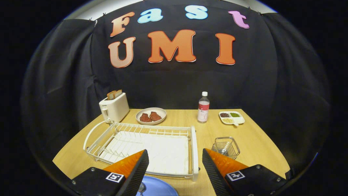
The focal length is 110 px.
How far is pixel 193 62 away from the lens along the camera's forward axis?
691 mm

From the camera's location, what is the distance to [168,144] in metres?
0.394

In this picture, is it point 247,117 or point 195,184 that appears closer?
point 195,184

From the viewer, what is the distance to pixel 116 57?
729 mm

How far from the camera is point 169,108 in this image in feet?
2.707

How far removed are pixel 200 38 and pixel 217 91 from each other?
1.499 feet

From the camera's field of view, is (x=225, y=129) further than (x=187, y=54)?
No

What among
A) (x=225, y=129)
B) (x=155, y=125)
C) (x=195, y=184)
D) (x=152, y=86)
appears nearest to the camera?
(x=195, y=184)

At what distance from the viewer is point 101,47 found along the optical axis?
0.683m

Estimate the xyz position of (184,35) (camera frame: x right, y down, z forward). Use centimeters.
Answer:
(6.9, -50.4, 62.0)

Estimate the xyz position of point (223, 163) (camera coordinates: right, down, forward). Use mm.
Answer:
(55, 81, 87)

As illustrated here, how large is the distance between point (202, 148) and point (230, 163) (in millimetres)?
329

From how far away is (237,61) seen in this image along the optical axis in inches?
25.19

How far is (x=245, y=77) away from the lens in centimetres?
66.9

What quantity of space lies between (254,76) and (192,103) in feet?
1.844

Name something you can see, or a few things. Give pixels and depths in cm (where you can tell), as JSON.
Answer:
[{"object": "spoon", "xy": [142, 195]}, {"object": "rack", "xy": [145, 146], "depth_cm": 38.4}, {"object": "table", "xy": [255, 142], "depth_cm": 33.6}]

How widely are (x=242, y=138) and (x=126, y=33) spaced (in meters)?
1.112

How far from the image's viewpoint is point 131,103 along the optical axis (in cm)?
86.0
